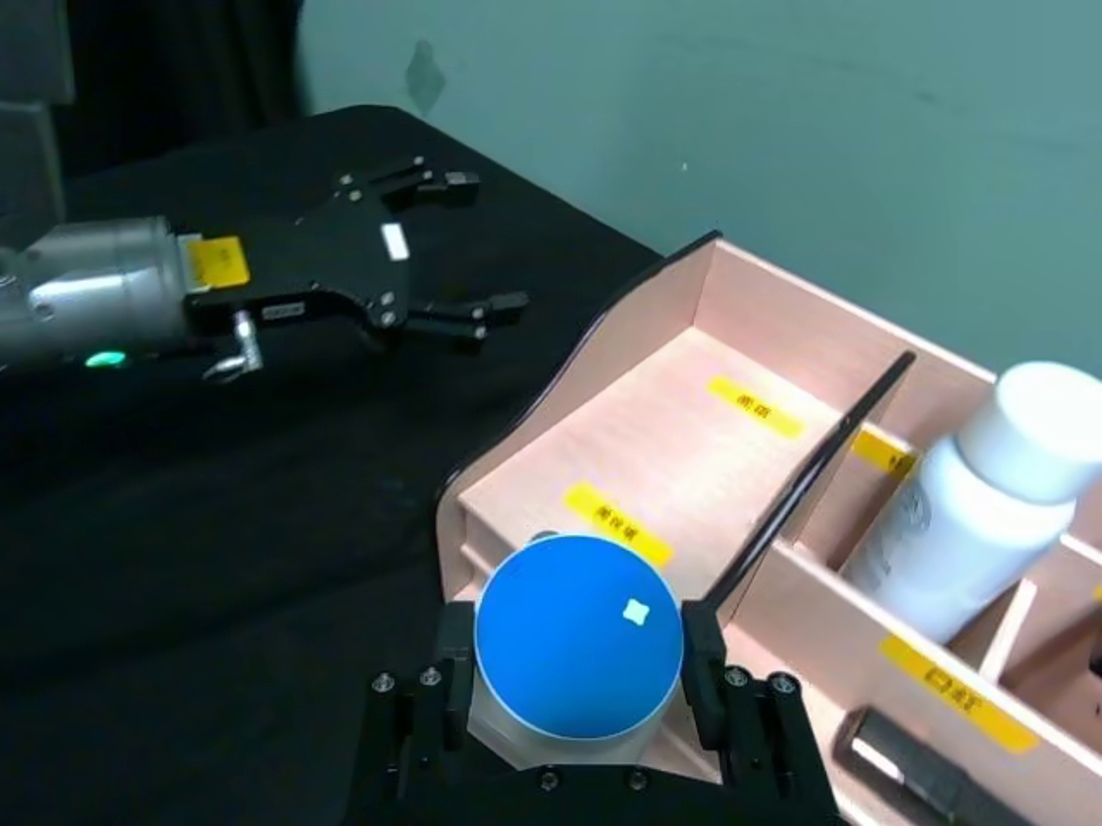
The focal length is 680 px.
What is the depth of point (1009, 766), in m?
0.221
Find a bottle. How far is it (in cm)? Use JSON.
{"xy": [985, 503], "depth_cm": 19.7}
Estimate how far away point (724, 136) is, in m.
0.492
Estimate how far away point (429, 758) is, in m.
0.119
